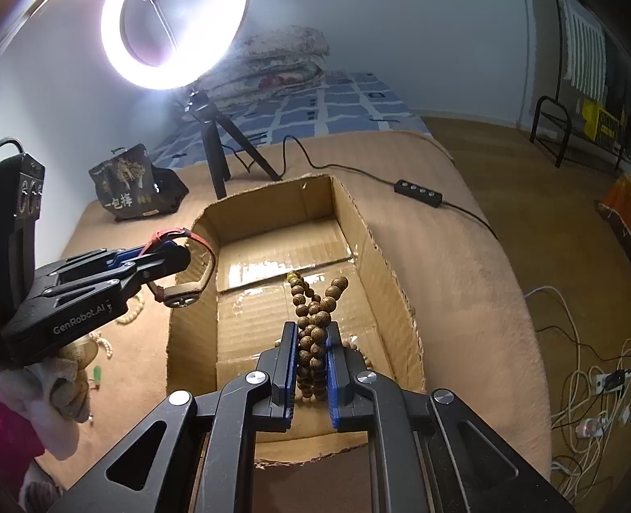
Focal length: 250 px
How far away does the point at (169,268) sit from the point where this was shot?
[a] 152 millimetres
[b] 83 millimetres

[a]

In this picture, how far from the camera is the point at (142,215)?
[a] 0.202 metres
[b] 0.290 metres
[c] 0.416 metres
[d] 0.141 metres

[c]

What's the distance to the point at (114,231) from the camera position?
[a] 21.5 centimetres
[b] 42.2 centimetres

[b]

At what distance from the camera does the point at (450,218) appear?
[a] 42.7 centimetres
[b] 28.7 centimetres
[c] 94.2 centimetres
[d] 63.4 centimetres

[b]

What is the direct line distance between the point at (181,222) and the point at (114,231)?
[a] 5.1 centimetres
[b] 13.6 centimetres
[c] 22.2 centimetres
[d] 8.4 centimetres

[c]

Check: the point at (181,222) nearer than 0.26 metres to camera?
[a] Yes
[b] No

[b]

